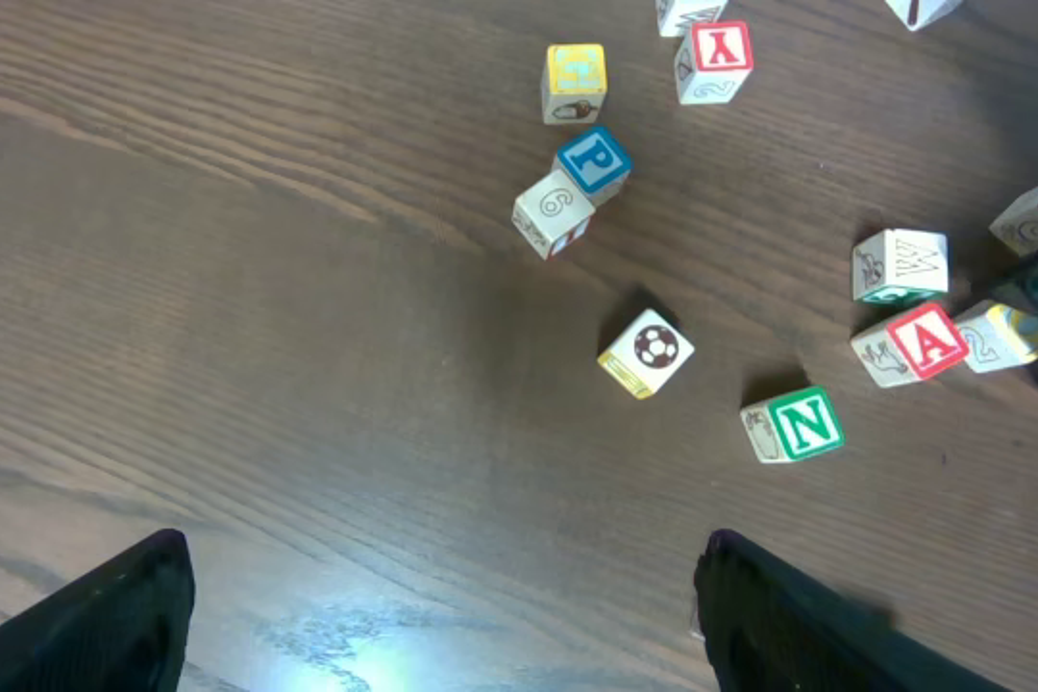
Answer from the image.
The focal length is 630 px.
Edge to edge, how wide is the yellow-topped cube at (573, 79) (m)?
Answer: approximately 0.034 metres
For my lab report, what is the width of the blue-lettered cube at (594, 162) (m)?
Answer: approximately 0.035 metres
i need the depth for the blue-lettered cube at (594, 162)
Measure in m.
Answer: approximately 0.323 metres
